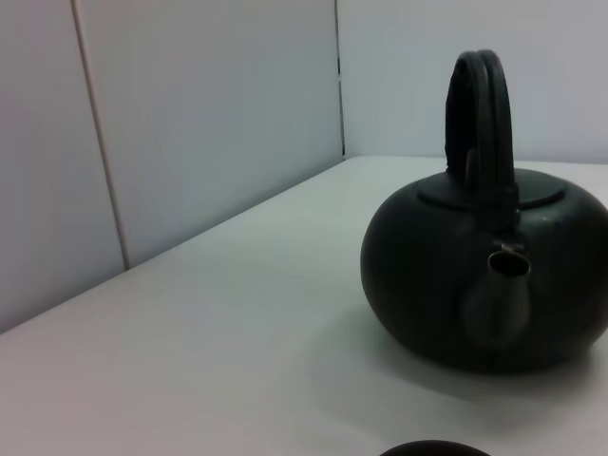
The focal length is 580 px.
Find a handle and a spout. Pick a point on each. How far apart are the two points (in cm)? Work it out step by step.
Handle: pixel (478, 108), depth: about 25.6 cm
Spout: pixel (495, 311), depth: about 24.1 cm
Offset in the image plane: about 8.7 cm
Depth offset = 25.6 - 24.1 = 1.5 cm
Distance = sqrt(offset in the image plane^2 + depth offset^2) = sqrt(8.7^2 + 1.5^2) = 8.8 cm
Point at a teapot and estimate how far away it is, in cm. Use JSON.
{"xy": [505, 287], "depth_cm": 22.7}
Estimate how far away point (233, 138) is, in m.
0.57
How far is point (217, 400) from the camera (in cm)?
29.6
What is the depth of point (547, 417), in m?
0.26
